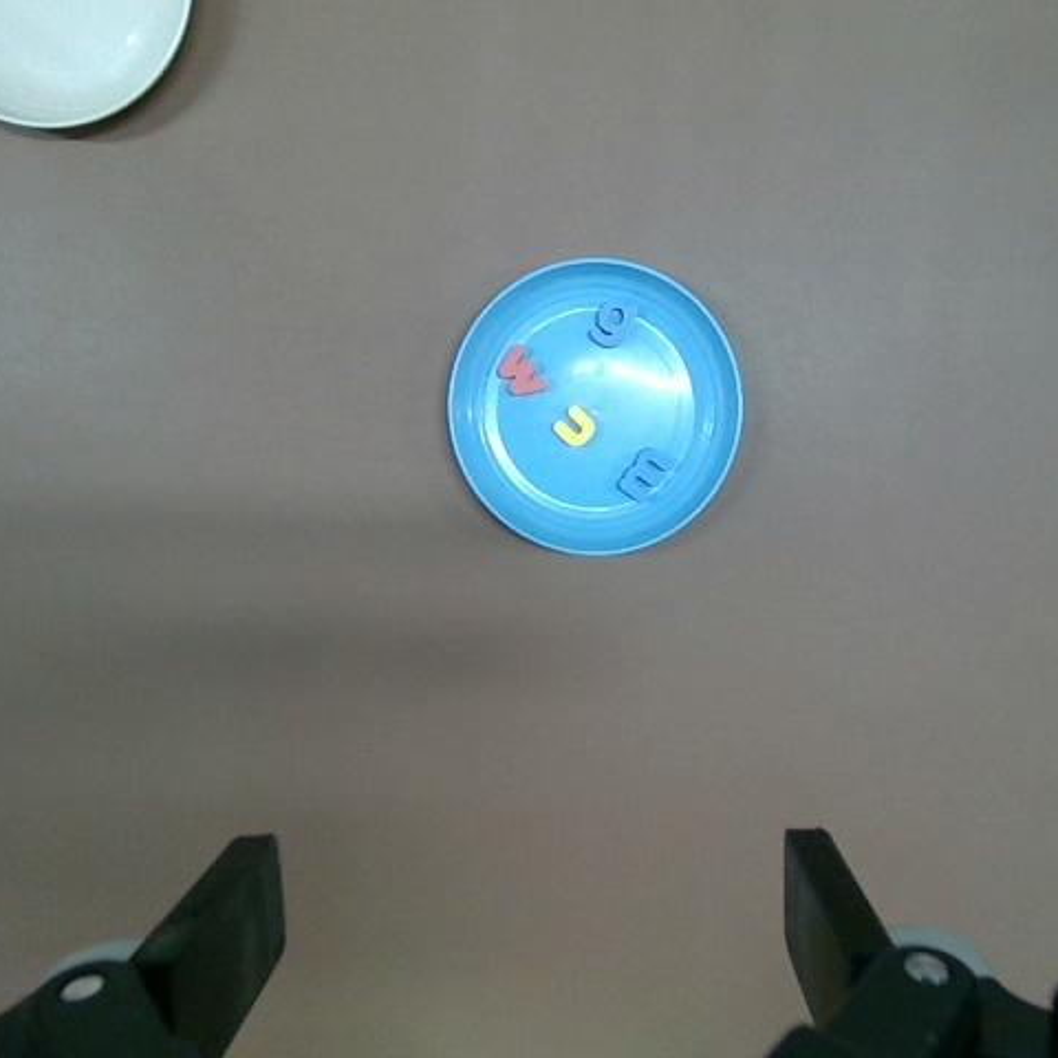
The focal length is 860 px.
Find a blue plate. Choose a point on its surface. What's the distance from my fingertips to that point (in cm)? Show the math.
Where the fingertips would meet: at (534, 843), depth ≈ 16.4 cm
Blue plate: at (594, 384), depth ≈ 58.7 cm
Ahead = object depth - fingertip depth = 58.7 - 16.4 = 42.3 cm
Right of the fingertips ≈ 1.3 cm
Down from the fingertips ≈ -16.1 cm
Distance = sqrt(ahead^2 + right^2 + down^2) = sqrt(42.3^2 + 1.3^2 + (-16.1)^2) = 45.3 cm
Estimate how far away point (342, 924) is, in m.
0.641
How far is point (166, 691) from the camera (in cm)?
61.7
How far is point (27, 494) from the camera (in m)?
0.598
